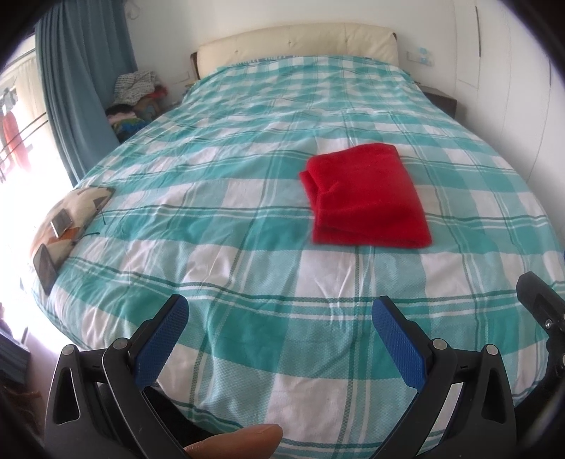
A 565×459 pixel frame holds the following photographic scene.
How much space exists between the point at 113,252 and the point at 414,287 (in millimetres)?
544

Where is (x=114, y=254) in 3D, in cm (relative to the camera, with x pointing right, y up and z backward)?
(-34.7, -4.1, -36.1)

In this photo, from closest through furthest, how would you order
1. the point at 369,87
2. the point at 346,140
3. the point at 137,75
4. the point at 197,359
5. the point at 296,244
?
the point at 197,359, the point at 296,244, the point at 346,140, the point at 369,87, the point at 137,75

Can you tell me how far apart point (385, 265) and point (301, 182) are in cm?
22.8

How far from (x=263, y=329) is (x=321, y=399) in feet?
0.337

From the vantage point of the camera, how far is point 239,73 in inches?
49.21

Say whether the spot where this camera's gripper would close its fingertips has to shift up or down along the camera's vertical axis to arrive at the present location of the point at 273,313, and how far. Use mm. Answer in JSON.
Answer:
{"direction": "down", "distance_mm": 58}

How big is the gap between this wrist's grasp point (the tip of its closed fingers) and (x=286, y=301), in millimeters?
136

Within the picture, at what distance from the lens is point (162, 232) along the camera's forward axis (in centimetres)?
37.9

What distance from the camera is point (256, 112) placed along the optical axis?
2.637 feet

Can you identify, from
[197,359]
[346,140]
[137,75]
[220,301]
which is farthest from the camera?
[137,75]

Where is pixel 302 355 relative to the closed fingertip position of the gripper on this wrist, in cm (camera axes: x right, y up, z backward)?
(2.3, -9.1, -7.3)

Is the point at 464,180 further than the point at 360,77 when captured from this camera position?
No

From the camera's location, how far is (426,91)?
1.077 metres

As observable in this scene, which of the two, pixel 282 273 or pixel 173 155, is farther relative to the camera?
pixel 173 155

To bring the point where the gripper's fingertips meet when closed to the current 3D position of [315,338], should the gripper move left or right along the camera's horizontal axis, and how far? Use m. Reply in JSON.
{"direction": "right", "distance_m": 0.038}

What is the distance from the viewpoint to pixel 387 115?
616 mm

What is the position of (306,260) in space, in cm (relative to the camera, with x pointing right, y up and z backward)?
(3.6, -3.4, -29.8)

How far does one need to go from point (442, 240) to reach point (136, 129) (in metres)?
2.297

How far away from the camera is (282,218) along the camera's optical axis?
366 millimetres

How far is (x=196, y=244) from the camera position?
1.139ft

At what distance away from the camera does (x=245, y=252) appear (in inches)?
12.96

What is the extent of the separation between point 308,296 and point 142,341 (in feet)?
0.706

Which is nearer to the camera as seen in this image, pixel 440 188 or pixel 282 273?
pixel 282 273

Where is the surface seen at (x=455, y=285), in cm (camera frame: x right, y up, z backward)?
(23.8, -6.9, -22.1)

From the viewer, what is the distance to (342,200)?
0.309m

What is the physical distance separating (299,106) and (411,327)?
91.8cm
